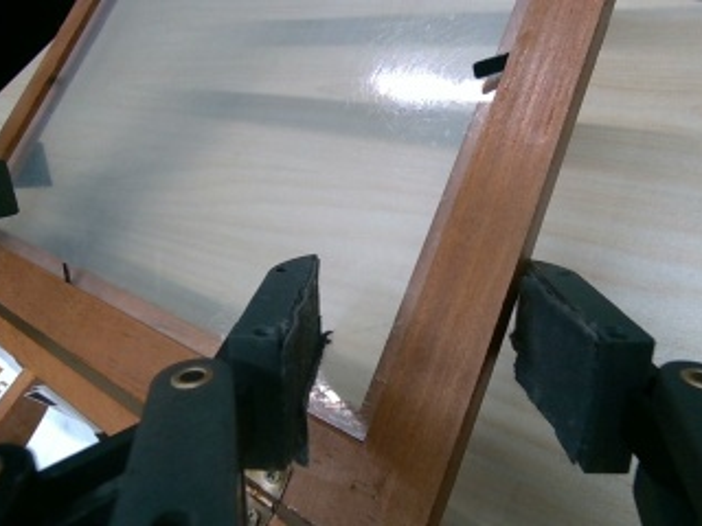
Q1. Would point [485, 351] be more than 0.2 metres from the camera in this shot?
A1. No

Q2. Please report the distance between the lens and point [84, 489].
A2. About 0.062 metres

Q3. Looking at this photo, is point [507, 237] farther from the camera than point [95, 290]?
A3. No

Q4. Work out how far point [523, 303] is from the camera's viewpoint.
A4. About 0.087 metres

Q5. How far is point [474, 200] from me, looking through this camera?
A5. About 0.092 metres

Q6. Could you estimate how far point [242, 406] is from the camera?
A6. About 0.073 metres

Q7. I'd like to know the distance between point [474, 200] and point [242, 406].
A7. About 0.056 metres

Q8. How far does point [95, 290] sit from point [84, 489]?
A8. About 0.123 metres

